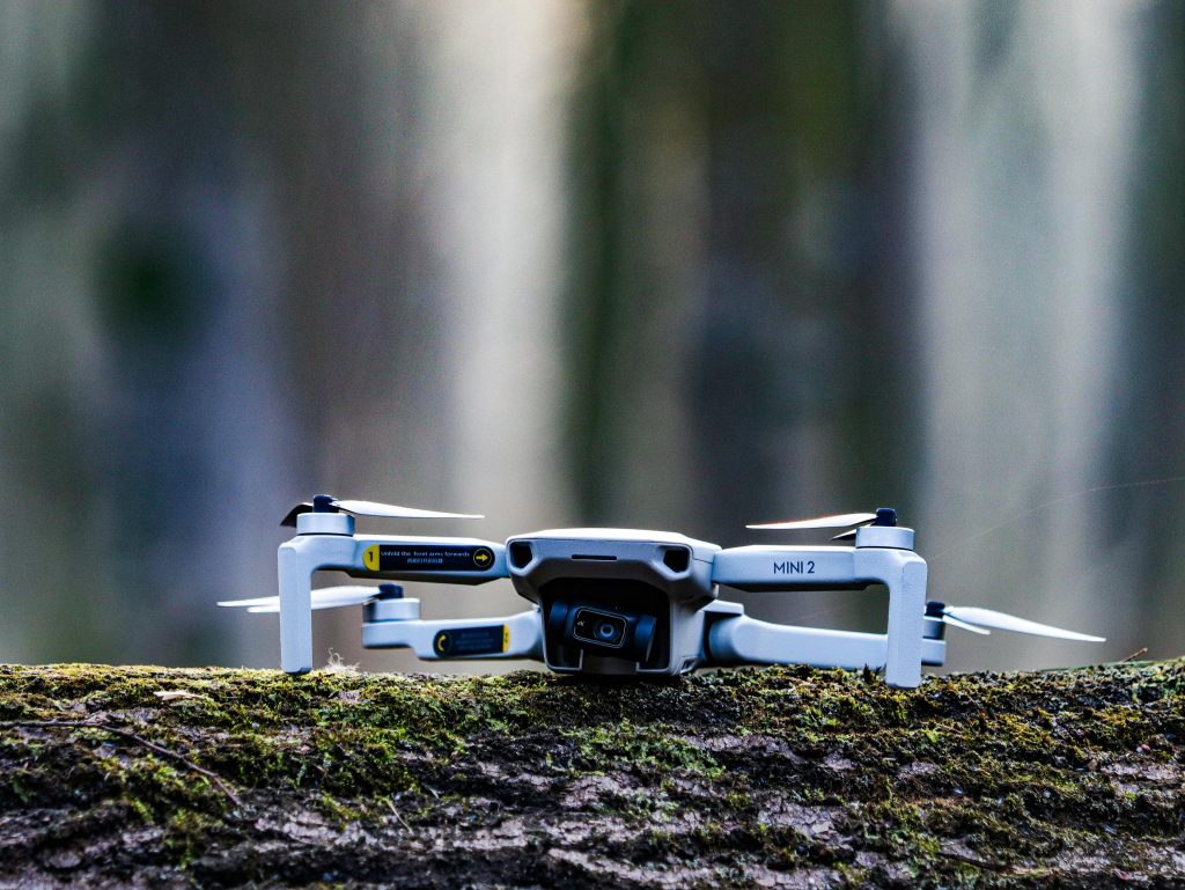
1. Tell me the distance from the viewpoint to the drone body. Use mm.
422 millimeters
